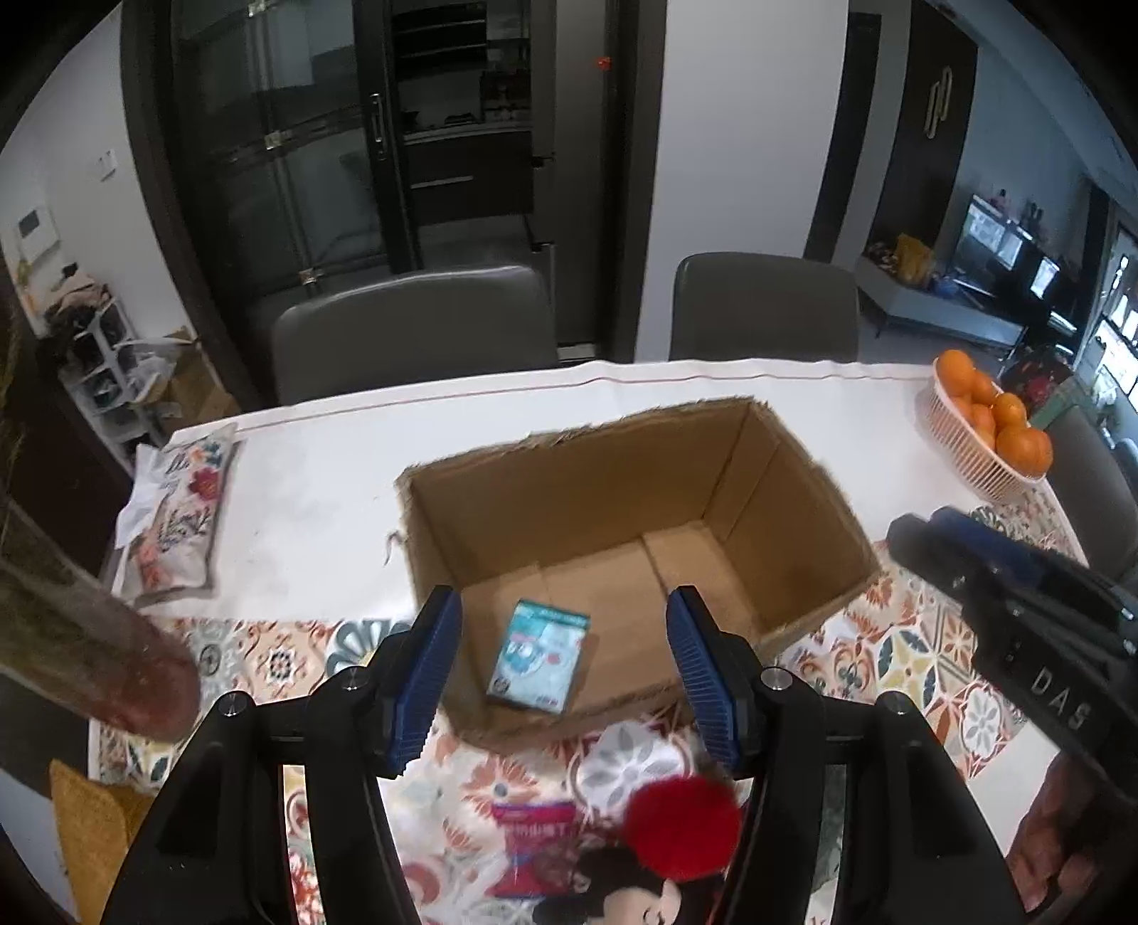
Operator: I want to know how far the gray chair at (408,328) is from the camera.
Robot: The depth is 0.495 m.
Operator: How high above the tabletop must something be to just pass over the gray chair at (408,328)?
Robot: It reaches 0.101 m.
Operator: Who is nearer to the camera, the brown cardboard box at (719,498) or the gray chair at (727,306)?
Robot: Pretty sure it's the brown cardboard box.
